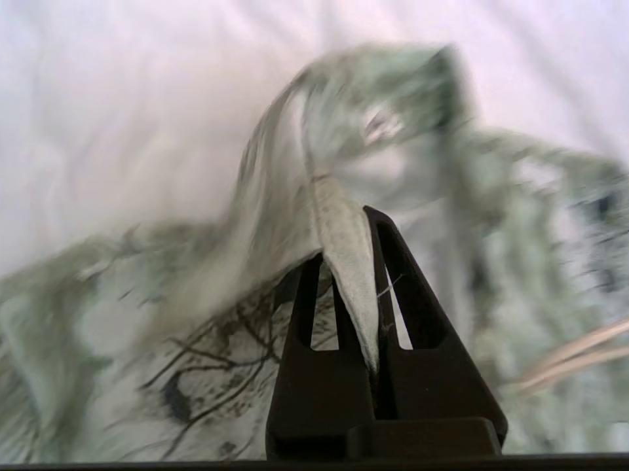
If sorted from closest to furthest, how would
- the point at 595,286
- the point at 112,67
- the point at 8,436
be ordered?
the point at 8,436
the point at 112,67
the point at 595,286

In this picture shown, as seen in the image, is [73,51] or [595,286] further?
[595,286]

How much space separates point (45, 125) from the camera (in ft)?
0.761

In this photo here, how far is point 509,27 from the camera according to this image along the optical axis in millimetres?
396

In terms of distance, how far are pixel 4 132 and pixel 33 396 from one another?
0.460 feet

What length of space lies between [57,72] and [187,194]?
0.324 feet

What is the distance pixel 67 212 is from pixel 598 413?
0.369 metres

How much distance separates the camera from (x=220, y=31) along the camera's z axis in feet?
0.886

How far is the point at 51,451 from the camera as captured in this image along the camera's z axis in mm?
180

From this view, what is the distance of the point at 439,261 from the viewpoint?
28.5cm

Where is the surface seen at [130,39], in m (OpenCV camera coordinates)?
(-0.108, -0.116, 0.251)

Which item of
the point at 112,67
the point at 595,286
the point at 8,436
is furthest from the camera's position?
the point at 595,286

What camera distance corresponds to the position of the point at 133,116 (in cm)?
24.2

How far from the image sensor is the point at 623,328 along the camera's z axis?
1.102ft

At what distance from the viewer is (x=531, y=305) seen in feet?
0.988

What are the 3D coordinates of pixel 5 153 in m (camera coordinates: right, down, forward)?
(-0.164, -0.044, 0.225)

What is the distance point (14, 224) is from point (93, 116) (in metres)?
0.071

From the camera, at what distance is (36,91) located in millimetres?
234

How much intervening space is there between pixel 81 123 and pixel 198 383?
15.6cm

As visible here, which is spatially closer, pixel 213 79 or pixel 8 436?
pixel 8 436

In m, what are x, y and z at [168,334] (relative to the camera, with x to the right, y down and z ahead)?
(-0.071, 0.048, 0.206)

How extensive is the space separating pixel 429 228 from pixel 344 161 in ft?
0.255

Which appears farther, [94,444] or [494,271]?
[494,271]
